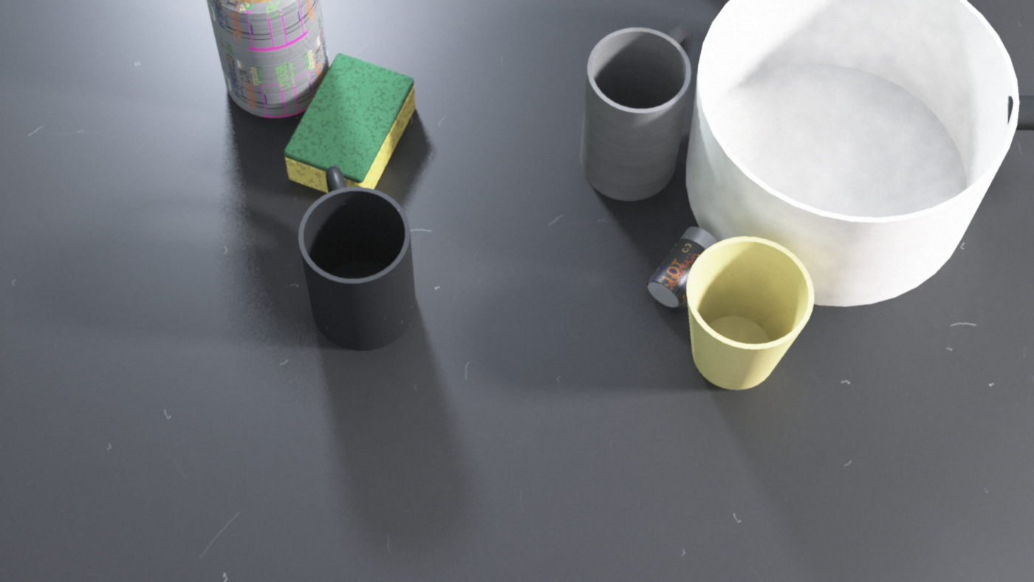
depth reading for the mug at (629, 136) ... 1.141 metres
estimated depth of the point at (293, 176) ... 1.207 metres
the cup at (745, 309) distance from lens ... 1.158 metres
